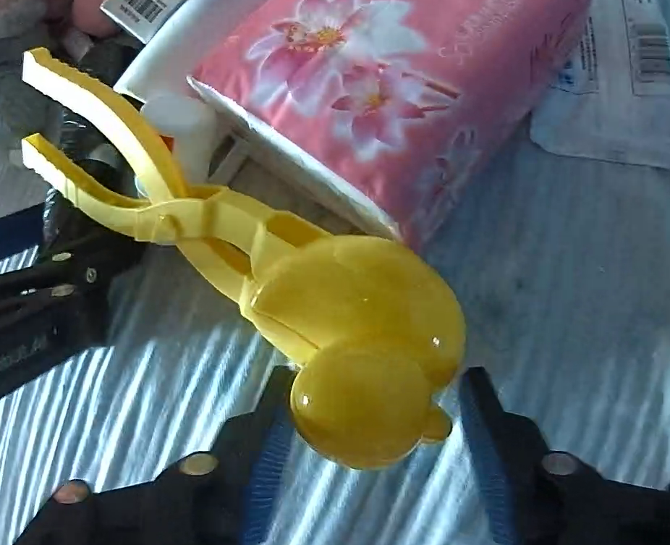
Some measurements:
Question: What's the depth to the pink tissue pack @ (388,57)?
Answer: about 4.2 inches

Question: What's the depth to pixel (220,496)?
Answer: about 2.8 inches

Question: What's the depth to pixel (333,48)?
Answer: about 4.4 inches

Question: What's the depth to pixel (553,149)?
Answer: about 5.1 inches

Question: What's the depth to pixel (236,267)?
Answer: about 4.8 inches

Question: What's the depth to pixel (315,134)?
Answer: about 4.2 inches

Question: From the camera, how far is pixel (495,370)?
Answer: about 4.7 inches

